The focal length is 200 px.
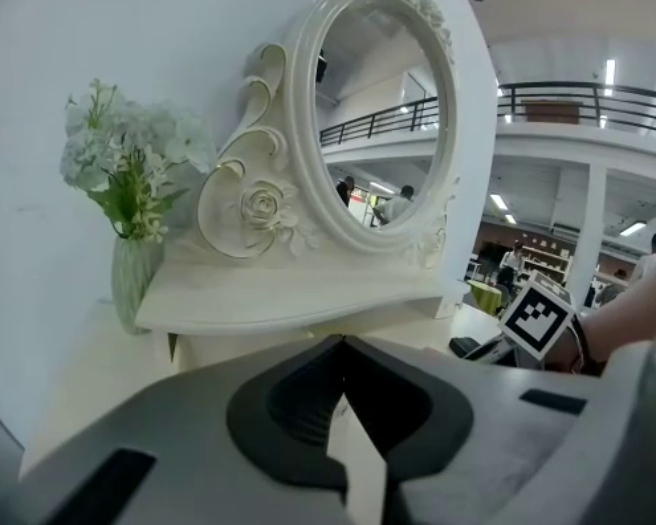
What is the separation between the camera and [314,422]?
0.285 ft

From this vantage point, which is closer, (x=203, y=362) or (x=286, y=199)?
(x=203, y=362)

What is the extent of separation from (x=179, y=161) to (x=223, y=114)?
0.17 meters

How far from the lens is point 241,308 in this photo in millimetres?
199

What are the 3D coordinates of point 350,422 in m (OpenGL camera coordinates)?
(0.021, -0.171, -0.186)

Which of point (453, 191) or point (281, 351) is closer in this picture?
point (281, 351)

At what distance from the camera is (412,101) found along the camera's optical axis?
3017 millimetres

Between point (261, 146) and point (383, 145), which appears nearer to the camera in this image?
point (261, 146)

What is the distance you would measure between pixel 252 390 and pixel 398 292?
0.33 metres

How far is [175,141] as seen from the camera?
124mm

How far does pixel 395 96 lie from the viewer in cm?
317.2

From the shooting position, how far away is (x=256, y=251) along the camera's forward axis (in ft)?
0.94

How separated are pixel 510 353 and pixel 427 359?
198 mm

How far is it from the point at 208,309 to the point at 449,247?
2.423 ft

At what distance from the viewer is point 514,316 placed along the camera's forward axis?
0.17 metres

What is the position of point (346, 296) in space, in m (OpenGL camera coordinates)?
(0.026, -0.049, -0.289)

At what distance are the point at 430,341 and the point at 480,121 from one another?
2.915 ft

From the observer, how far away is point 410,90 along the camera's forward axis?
2987 millimetres

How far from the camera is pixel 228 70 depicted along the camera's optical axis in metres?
0.21

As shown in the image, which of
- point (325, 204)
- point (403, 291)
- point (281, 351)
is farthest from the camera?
point (403, 291)

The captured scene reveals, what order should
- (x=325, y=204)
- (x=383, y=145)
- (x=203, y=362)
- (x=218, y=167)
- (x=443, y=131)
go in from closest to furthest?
(x=203, y=362)
(x=218, y=167)
(x=325, y=204)
(x=443, y=131)
(x=383, y=145)

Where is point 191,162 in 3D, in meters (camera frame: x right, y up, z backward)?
(-0.114, 0.079, -0.136)

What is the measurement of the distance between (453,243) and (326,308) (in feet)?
2.14
